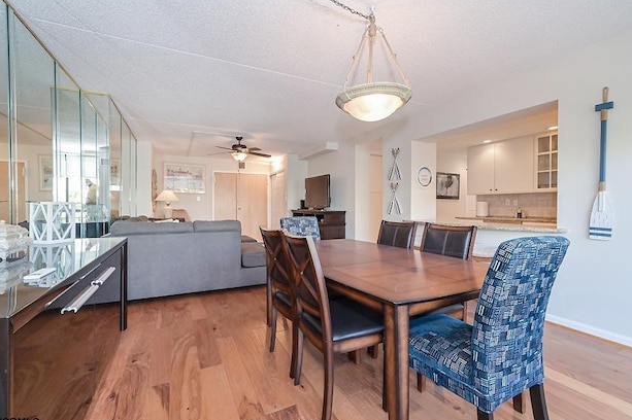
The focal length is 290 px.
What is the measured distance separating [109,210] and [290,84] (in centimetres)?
306

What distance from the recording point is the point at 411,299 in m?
1.13

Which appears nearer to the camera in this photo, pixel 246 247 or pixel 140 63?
pixel 140 63

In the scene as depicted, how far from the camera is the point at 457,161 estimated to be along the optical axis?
6.58 meters

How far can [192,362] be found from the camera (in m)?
1.90

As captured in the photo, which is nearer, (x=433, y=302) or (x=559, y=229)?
(x=433, y=302)

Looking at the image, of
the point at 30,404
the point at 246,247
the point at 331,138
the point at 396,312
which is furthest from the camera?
the point at 331,138

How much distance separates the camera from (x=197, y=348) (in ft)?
6.86

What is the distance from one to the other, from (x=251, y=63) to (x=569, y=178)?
3.06 m

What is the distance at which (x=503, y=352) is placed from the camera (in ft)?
3.52

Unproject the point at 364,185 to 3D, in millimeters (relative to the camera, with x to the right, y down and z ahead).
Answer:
(946, -474, 5661)

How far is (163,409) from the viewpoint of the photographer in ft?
4.82

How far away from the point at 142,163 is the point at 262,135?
2.58 metres

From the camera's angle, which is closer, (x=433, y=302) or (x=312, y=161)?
(x=433, y=302)

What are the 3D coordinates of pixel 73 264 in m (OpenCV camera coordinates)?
(-1.02, 0.23, 1.20)

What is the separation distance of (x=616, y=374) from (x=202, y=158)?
8.10 metres

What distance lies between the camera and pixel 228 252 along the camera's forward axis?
11.0 feet

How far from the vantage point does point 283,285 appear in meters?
1.88

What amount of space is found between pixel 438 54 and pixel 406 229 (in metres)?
1.57

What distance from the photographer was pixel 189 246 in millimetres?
3197

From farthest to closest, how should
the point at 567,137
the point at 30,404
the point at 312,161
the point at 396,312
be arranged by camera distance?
the point at 312,161 > the point at 567,137 > the point at 396,312 > the point at 30,404

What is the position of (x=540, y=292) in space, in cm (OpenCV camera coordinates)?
(86, 32, 112)

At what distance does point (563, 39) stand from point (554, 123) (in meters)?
2.02
